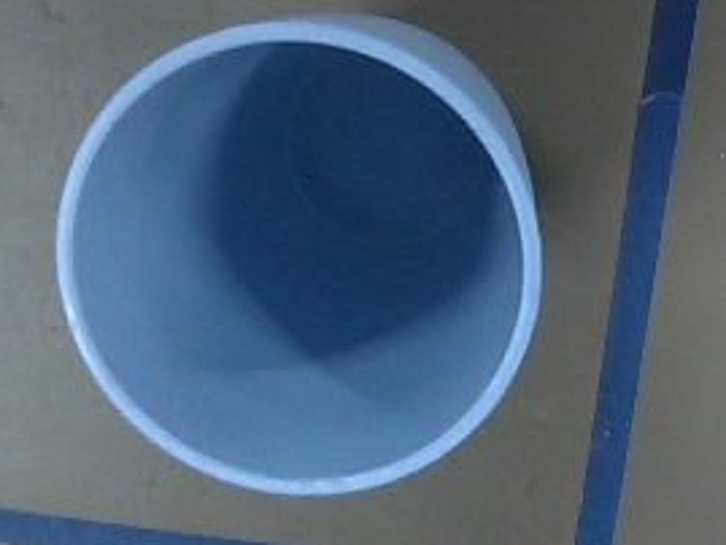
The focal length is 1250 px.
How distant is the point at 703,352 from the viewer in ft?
0.997

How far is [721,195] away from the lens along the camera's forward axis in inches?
11.47

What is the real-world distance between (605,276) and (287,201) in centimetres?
7.9

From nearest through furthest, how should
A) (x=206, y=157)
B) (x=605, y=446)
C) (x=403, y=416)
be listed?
(x=403, y=416), (x=206, y=157), (x=605, y=446)

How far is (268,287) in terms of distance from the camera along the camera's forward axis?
278 millimetres

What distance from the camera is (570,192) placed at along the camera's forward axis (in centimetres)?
29.8

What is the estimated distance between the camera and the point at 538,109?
0.293m

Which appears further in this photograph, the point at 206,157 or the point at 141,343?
the point at 206,157

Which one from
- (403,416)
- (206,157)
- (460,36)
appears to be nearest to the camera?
(403,416)

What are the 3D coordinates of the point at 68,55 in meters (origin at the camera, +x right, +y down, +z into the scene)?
(-0.069, -0.052, 0.309)

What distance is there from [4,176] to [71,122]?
0.073 ft

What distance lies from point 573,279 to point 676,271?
0.083 feet

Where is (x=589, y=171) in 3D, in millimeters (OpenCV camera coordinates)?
(54, -24, 295)

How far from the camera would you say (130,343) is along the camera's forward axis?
225 millimetres

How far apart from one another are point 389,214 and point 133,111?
0.107m

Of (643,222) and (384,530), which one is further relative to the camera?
(384,530)

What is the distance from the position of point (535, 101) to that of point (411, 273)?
0.050 metres

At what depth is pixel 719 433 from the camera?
0.309 metres

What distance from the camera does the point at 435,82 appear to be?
192 millimetres

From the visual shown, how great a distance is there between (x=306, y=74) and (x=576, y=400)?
0.344 feet

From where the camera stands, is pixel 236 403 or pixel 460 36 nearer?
pixel 236 403

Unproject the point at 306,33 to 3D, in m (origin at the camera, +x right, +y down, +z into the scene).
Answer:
(-0.008, -0.037, 0.193)

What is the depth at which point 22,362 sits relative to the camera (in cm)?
33.4
